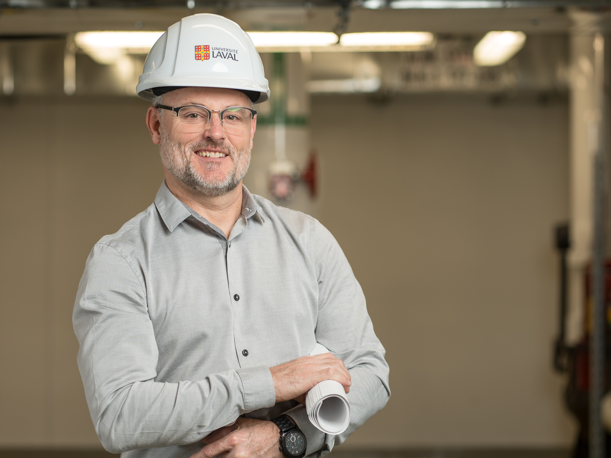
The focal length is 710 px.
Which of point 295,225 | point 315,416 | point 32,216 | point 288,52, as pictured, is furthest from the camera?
point 32,216

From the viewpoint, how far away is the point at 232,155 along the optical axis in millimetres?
1527

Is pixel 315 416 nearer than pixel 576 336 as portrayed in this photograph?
Yes

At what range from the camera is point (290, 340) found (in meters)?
1.53

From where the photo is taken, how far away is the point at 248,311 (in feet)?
4.98

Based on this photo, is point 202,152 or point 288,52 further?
point 288,52

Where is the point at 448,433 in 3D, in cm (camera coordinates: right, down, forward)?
(113, 163, 570)

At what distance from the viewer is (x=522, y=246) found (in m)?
5.78

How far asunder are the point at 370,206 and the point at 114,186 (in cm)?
206

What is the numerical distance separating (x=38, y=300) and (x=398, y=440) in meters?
3.07

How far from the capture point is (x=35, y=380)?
556cm

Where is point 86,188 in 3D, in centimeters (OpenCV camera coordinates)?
(-175, -32, 562)

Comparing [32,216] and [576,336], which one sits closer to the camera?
[576,336]

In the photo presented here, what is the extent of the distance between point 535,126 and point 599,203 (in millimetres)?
2248

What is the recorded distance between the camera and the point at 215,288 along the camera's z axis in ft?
4.93

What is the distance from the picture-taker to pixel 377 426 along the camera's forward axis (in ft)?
18.5

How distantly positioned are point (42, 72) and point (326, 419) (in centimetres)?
454

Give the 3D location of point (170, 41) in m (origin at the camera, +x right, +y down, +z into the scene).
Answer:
(-0.29, -0.41, 1.55)

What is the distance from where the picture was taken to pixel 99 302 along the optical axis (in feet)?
4.52

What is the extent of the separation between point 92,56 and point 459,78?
2676mm

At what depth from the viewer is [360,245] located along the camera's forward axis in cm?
573

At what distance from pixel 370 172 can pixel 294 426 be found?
4.45 meters

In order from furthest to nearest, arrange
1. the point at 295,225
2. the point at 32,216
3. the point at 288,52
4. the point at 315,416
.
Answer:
the point at 32,216 → the point at 288,52 → the point at 295,225 → the point at 315,416
